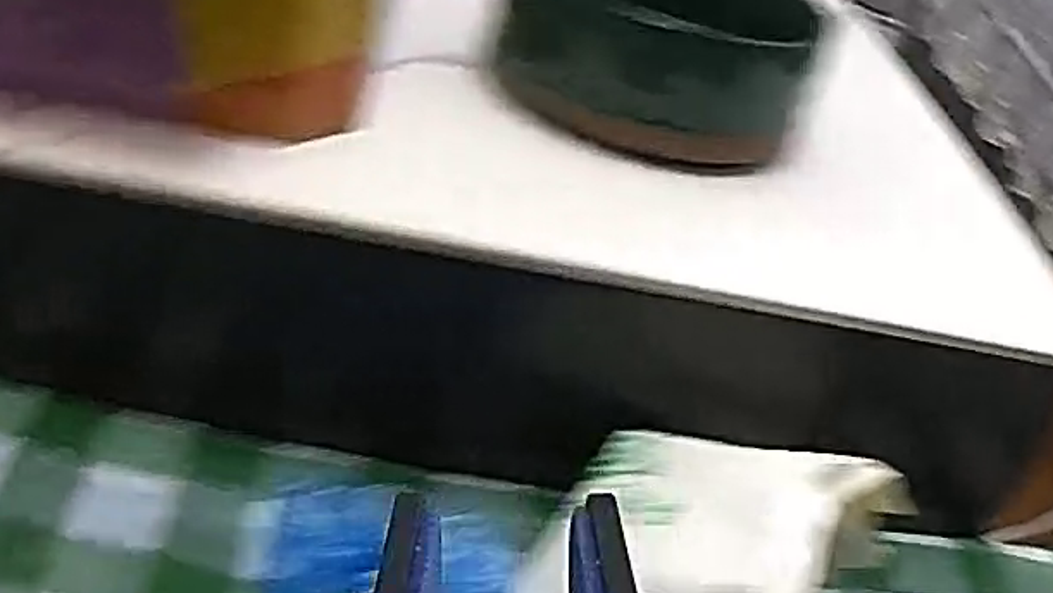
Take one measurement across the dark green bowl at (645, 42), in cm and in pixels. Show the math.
Actual size ≈ 12.0 cm
Edge pixels: (509, 5), (803, 87)
Size in pixels = √((803 - 509)² + (87 - 5)²) = 305 px
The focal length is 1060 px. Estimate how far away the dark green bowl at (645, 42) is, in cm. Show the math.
Distance from the camera = focal length · actual size / size in pixels = 1060 · 12.0 / 305 = 41.7 cm
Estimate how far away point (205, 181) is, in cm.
32.9
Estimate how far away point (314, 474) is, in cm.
36.6
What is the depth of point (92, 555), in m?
0.314
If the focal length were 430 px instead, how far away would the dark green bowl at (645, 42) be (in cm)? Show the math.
Distance from the camera = focal length · actual size / size in pixels = 430 · 12.0 / 305 = 16.9 cm
